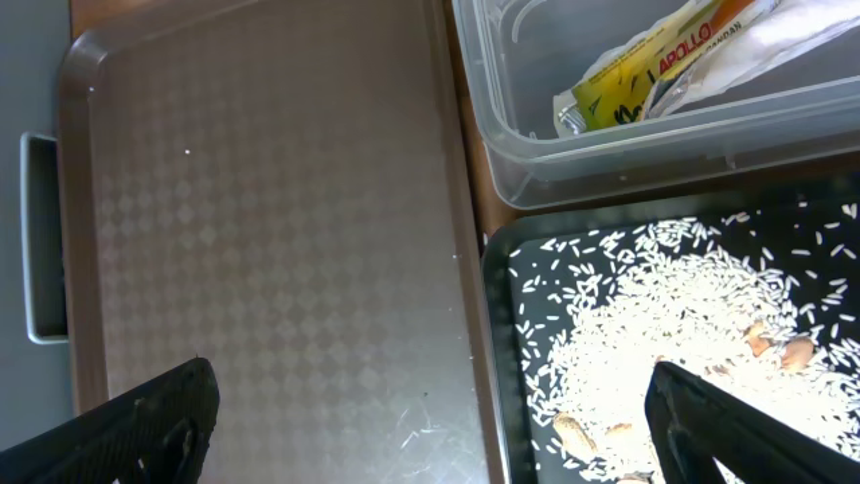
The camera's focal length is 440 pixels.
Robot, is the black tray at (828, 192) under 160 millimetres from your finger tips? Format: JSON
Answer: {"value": false}
